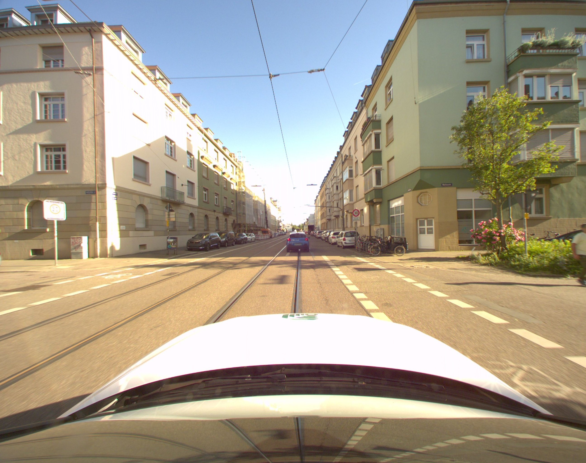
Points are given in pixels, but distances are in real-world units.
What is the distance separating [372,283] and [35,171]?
832 inches

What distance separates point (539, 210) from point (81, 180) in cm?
2962

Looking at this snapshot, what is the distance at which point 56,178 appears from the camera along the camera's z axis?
46.3ft

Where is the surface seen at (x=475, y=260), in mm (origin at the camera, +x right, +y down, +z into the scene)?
(7921, 1322, 9743)

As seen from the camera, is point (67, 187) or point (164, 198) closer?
point (67, 187)

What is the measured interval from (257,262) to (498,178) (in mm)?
11684

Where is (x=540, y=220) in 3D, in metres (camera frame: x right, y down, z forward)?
(15.05, -0.56, 13.56)

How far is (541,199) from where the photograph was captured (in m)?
14.1

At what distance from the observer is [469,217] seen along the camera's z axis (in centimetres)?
1574

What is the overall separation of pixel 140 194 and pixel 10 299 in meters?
13.3

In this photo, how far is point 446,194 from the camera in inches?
538

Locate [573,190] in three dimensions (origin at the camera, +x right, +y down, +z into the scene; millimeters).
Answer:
(17108, -2448, 13560)

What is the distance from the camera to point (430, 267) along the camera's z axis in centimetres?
839

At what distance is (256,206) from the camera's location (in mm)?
58391

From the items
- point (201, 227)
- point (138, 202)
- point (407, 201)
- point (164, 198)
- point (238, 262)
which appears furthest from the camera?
point (201, 227)

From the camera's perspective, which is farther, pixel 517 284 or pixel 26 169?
pixel 26 169

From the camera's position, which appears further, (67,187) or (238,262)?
(67,187)

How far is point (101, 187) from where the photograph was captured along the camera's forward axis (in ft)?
45.9

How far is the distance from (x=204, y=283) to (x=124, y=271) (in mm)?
5433

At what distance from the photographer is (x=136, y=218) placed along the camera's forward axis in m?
17.0

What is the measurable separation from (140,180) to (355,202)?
24.0m

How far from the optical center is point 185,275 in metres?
7.95

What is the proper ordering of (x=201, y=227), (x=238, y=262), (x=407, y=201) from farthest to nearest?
1. (x=201, y=227)
2. (x=407, y=201)
3. (x=238, y=262)
